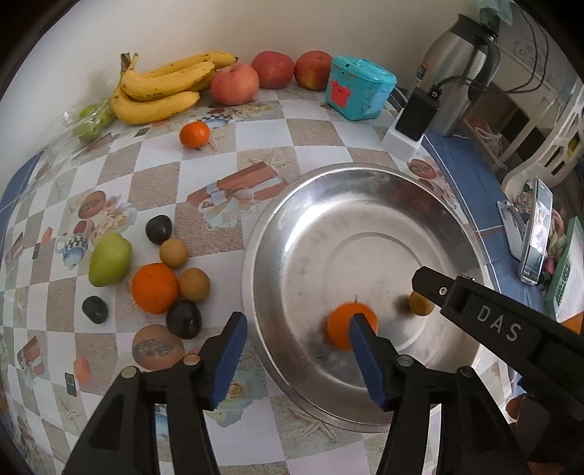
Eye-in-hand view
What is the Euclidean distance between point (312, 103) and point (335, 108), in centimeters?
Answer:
3.7 centimeters
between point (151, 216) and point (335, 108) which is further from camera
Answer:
Point (335, 108)
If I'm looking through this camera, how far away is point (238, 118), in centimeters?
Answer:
25.7 centimeters
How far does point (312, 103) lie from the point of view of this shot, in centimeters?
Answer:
29.2 centimeters
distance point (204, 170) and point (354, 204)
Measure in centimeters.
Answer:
16.4 centimeters
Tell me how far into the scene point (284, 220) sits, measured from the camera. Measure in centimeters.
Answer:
18.1 centimeters
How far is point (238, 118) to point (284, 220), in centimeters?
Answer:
18.9 centimeters
